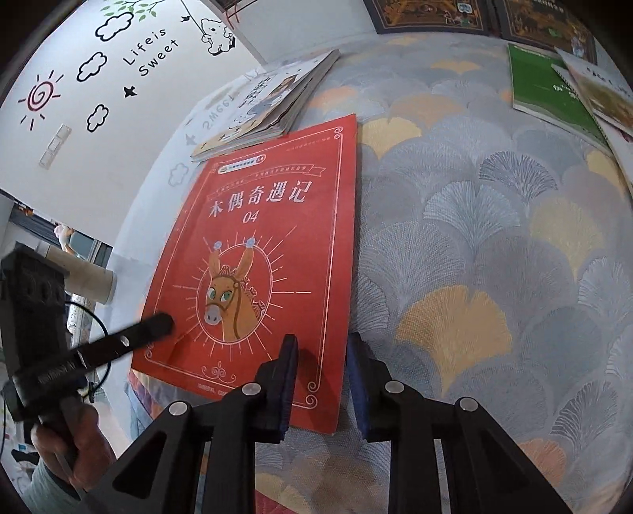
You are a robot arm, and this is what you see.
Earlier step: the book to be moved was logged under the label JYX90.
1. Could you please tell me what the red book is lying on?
The red book is lying on a tablecloth with a fan-shaped leaf pattern.
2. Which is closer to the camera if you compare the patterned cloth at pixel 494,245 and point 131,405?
patterned cloth at pixel 494,245
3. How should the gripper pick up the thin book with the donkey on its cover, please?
Grip it gently by an edge and keep it well supported so the cover and pages do not bend or tear.
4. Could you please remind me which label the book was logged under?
JYX90
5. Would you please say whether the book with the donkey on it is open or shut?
It is shut.
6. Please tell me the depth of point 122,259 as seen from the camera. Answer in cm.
35.1
